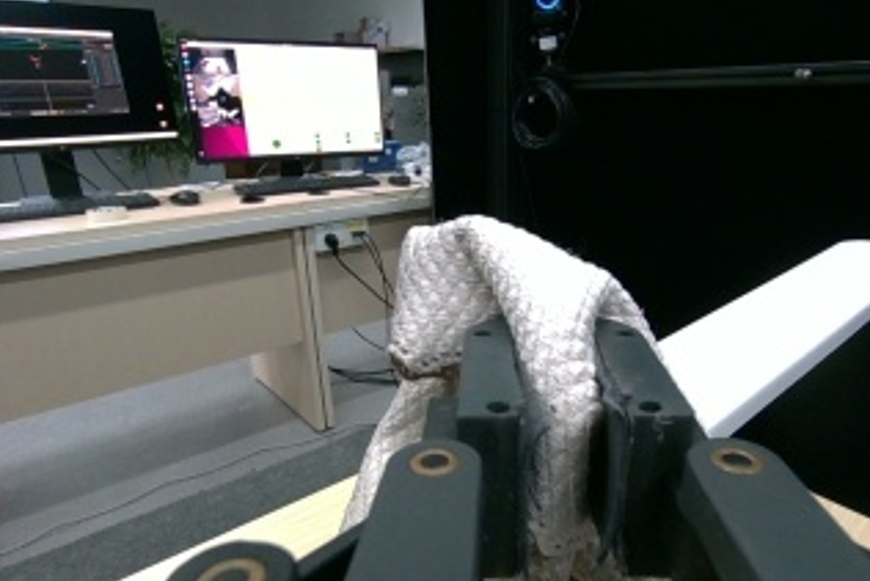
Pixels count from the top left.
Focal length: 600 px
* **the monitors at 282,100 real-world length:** 0.60 metres
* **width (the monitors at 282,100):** 0.34 metres
